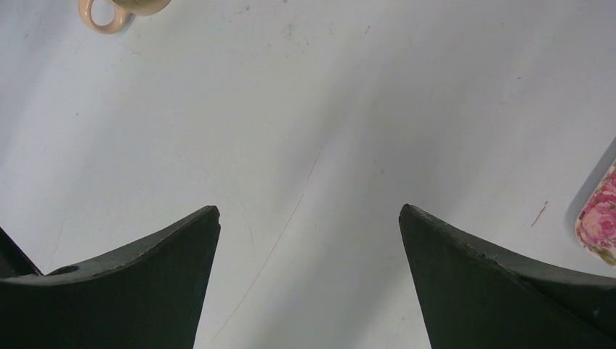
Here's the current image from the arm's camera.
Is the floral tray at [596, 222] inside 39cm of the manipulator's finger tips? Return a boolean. True
